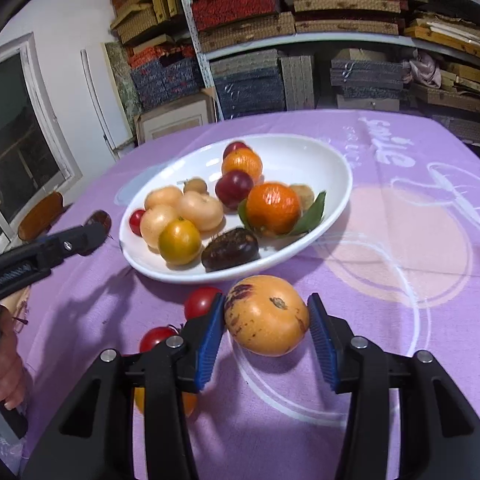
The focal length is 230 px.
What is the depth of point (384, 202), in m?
0.218
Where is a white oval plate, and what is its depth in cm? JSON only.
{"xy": [329, 222], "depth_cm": 15.7}
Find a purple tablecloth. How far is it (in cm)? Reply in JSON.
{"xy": [395, 148], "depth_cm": 30.7}
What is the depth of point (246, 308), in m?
0.100
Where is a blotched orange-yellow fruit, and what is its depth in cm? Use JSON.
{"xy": [267, 315], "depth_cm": 9.8}
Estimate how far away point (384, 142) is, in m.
0.326
